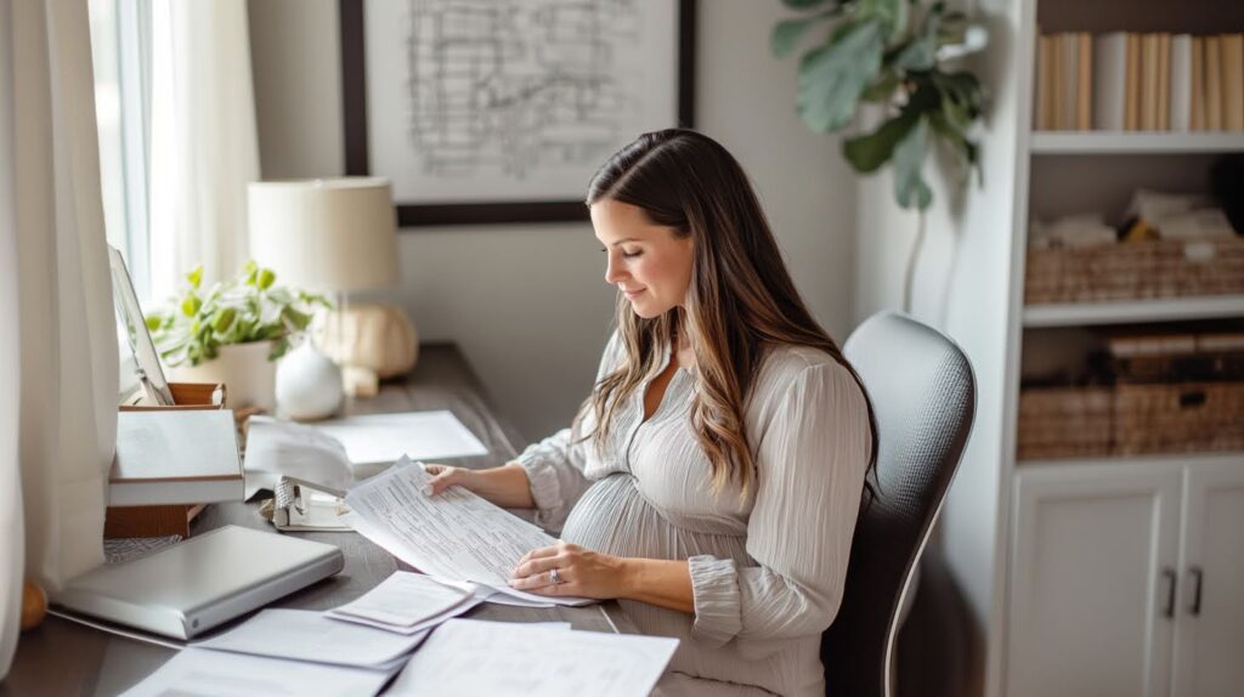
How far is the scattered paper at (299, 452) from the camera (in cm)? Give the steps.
Opposite edges: (243, 465), (353, 466)
Physical span ≈ 15.7 cm
Span in pixels = √((353 − 243)² + (466 − 465)²) = 110 px
Focal length ≈ 1240 px
Distance from the camera = focal length × physical span ÷ span in pixels = 1240 × 15.7 ÷ 110 = 177.0 cm
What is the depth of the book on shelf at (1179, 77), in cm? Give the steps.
Opposite edges: (1183, 34), (1179, 132)
Physical span ≈ 20.3 cm
Span in pixels = √((1183 − 1179)² + (132 − 34)²) = 98 px
Distance from the camera = focal length × physical span ÷ span in pixels = 1240 × 20.3 ÷ 98 = 256.9 cm
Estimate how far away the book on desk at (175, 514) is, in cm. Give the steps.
Opposite edges: (179, 382), (154, 537)
Physical span ≈ 18.4 cm
Span in pixels = √((179 − 154)² + (537 − 382)²) = 157 px
Distance from the camera = focal length × physical span ÷ span in pixels = 1240 × 18.4 ÷ 157 = 145.3 cm
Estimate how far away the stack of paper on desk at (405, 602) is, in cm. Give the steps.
Opposite edges: (326, 614), (485, 597)
Physical span ≈ 16.5 cm
Span in pixels = √((485 − 326)² + (614 − 597)²) = 160 px
Distance from the camera = focal length × physical span ÷ span in pixels = 1240 × 16.5 ÷ 160 = 127.9 cm
